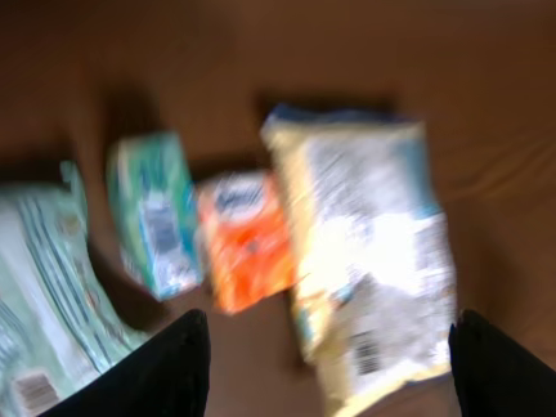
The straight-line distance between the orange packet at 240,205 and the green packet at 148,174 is 6.3 centimeters.
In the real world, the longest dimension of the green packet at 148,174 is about 7.6 centimeters.
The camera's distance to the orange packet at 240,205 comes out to 24.5 centimeters.
